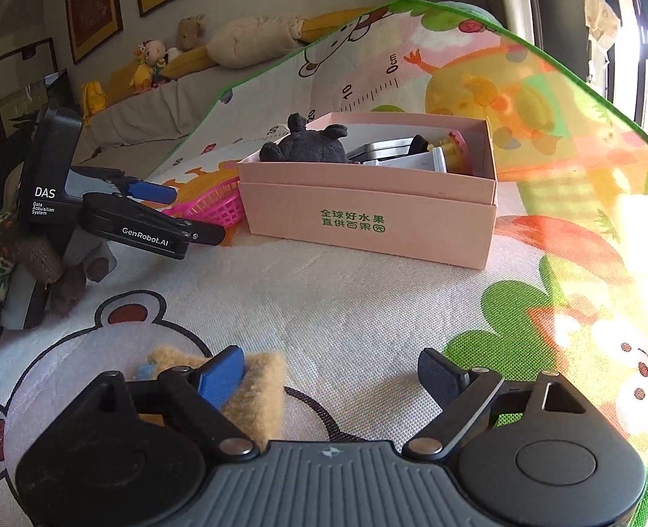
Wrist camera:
**Quick one: depth of the colourful play mat seen at 370,313?
1) 123.5 cm
2) 35.7 cm
3) 19.2 cm
4) 66.4 cm**
3

**What distance is the tan fuzzy plush seen at 258,394 from the camera at?
1) 2.7 cm
2) 12.7 cm
3) 5.8 cm**
2

**The box seen at 370,218 vs the surface at 457,214: is the first one farther from the camera?
1) No
2) Yes**
2

**Guess how far the surface at 446,297 is from the lens.
1) 9.8 cm
2) 4.9 cm
3) 38.4 cm
4) 19.4 cm**
4

**What distance separates the surface at 339,231 from the camera?
1) 24.1 cm
2) 41.3 cm**
1

**How much distance separates the camera from the surface at 530,328?
1) 16.1 cm
2) 8.2 cm**
1

